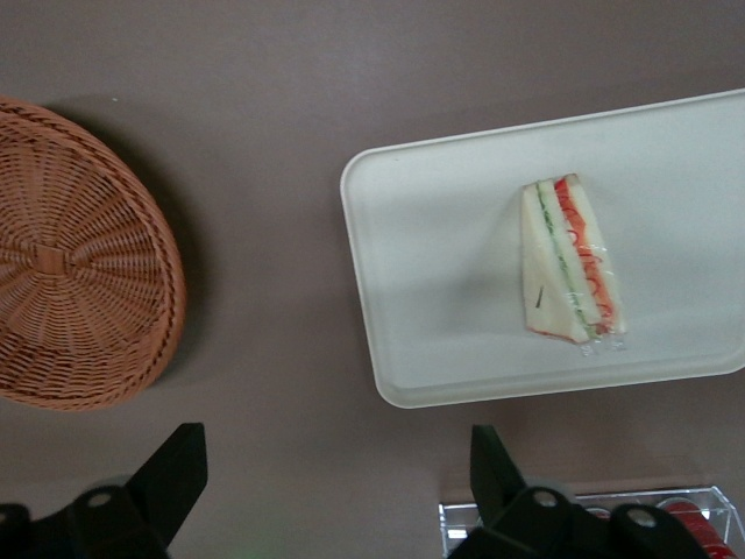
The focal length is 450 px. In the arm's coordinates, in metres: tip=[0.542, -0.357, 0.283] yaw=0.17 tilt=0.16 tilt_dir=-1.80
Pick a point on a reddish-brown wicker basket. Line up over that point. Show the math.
Reddish-brown wicker basket: at (94, 291)
Where the gripper would land: (379, 249)
Offset right in the picture ≈ -0.282 m
Offset up in the picture ≈ -0.040 m
Picture right, in the arm's axes = (cos(yaw), sin(yaw)) = (cos(0.17), sin(0.17)) = (0.986, 0.169)
Picture up, in the arm's axes = (-sin(yaw), cos(yaw)) = (-0.169, 0.986)
Move = offset right × picture right + offset up × picture up = -0.282 × (0.986, 0.169) + (-0.040) × (-0.169, 0.986) = (-0.271, -0.087) m
Goal = tip + move = (0.542, -0.357) + (-0.271, -0.087) = (0.271, -0.444) m
Length of the move = √((-0.271)² + (-0.087)²) = 0.285 m
Already lined up (within 0.02 m)? 0.285 ≥ 0.02, so no
